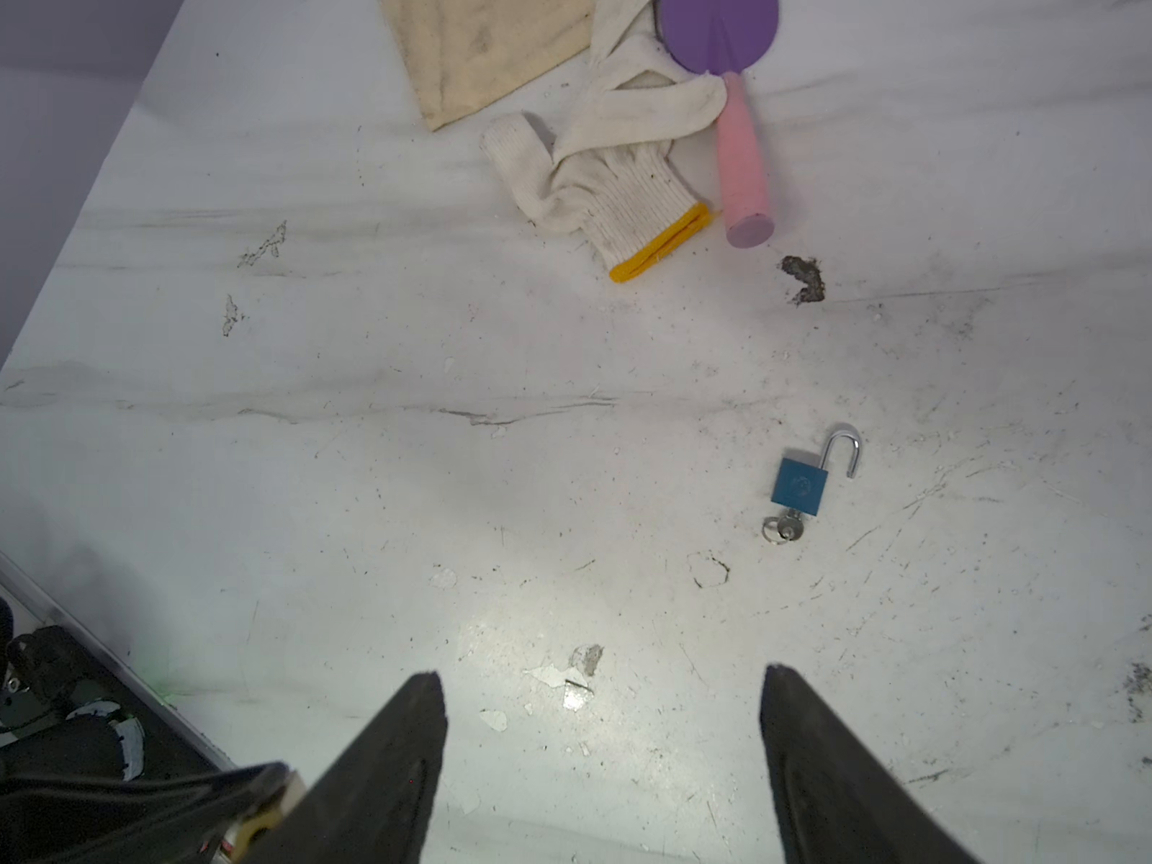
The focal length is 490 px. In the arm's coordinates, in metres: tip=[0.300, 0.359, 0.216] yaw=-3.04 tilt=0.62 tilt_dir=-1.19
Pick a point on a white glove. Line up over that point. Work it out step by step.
White glove: pixel (608, 187)
Going straight down, the gripper lands at: (657, 553)
Offset right in the image ≈ -0.024 m
Offset up in the image ≈ 0.210 m
Image right, in the arm's axes = (cos(yaw), sin(yaw)) = (cos(-3.04), sin(-3.04)) = (-0.995, -0.101)
Image up, in the arm's axes = (-sin(yaw), cos(yaw)) = (0.101, -0.995)
Move = offset right × image right + offset up × image up = -0.024 × (-0.995, -0.101) + 0.210 × (0.101, -0.995) = (0.045, -0.207) m
Goal = tip + move = (0.300, 0.359) + (0.045, -0.207) = (0.345, 0.152) m
Length of the move = √(0.045² + (-0.207)²) = 0.212 m
Lined up before the move (within 0.02 m)? 0.212 ≥ 0.02, so no
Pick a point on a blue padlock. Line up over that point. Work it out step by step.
Blue padlock: pixel (800, 484)
Going straight down, the gripper lands at: (657, 553)
Offset right in the image ≈ 0.080 m
Offset up in the image ≈ 0.037 m
Image right, in the arm's axes = (cos(yaw), sin(yaw)) = (cos(-3.04), sin(-3.04)) = (-0.995, -0.101)
Image up, in the arm's axes = (-sin(yaw), cos(yaw)) = (0.101, -0.995)
Move = offset right × image right + offset up × image up = 0.080 × (-0.995, -0.101) + 0.037 × (0.101, -0.995) = (-0.076, -0.045) m
Goal = tip + move = (0.300, 0.359) + (-0.076, -0.045) = (0.224, 0.314) m
Length of the move = √((-0.076)² + (-0.045)²) = 0.088 m
Lined up before the move (within 0.02 m)? 0.088 ≥ 0.02, so no
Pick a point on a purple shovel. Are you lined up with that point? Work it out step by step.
Purple shovel: pixel (718, 34)
Going straight down, the gripper lands at: (657, 553)
Offset right in the image ≈ 0.046 m
Offset up in the image ≈ 0.297 m
Image right, in the arm's axes = (cos(yaw), sin(yaw)) = (cos(-3.04), sin(-3.04)) = (-0.995, -0.101)
Image up, in the arm's axes = (-sin(yaw), cos(yaw)) = (0.101, -0.995)
Move = offset right × image right + offset up × image up = 0.046 × (-0.995, -0.101) + 0.297 × (0.101, -0.995) = (-0.016, -0.300) m
Goal = tip + move = (0.300, 0.359) + (-0.016, -0.300) = (0.284, 0.059) m
Length of the move = √((-0.016)² + (-0.300)²) = 0.300 m
Lined up (within 0.02 m)? 0.300 ≥ 0.02, so no
